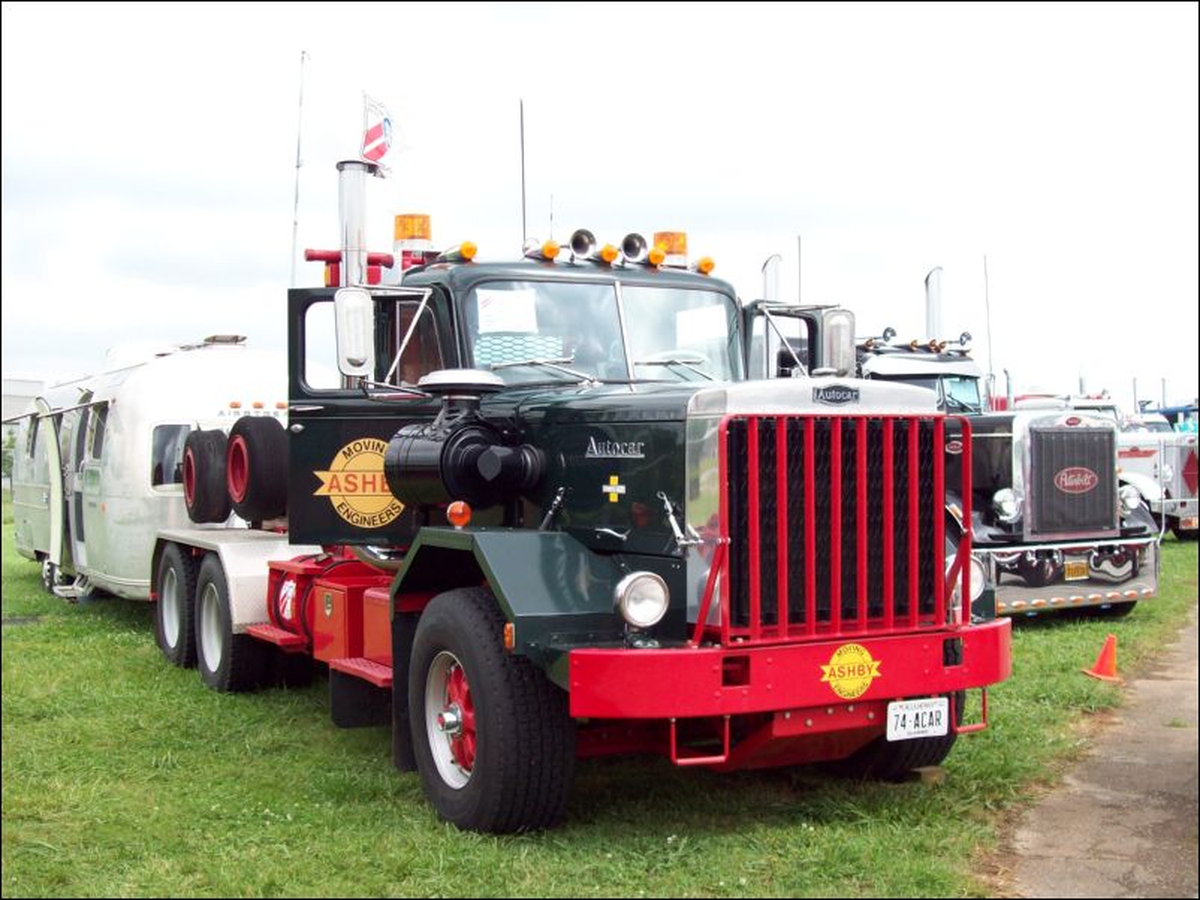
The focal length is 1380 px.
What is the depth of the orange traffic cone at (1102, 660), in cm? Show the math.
Opposite edges: (1108, 633), (1108, 682)
True span: about 32.4 cm
Span in pixels = 682 - 633 = 49 px
Depth = focal length * true span / span in pixels = 1380 * 32.4 / 49 = 912.5 cm
